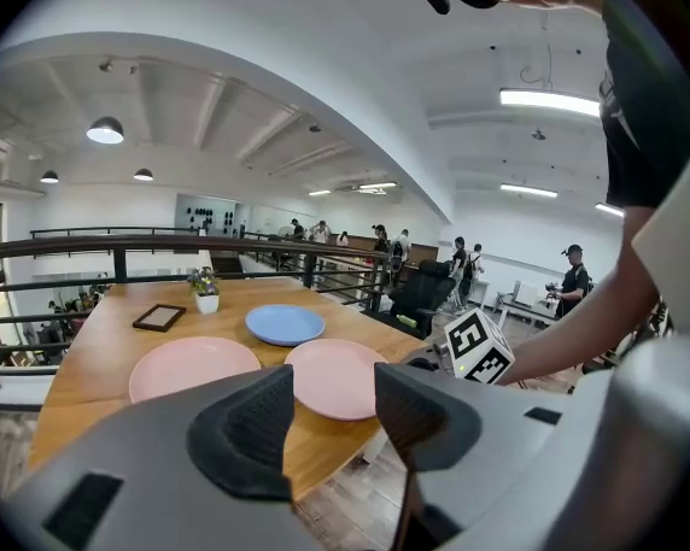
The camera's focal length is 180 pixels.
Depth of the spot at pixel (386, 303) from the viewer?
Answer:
about 8.8 ft
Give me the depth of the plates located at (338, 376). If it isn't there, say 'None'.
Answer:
about 1.2 ft
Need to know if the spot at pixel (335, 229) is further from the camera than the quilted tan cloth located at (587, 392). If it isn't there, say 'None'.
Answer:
None
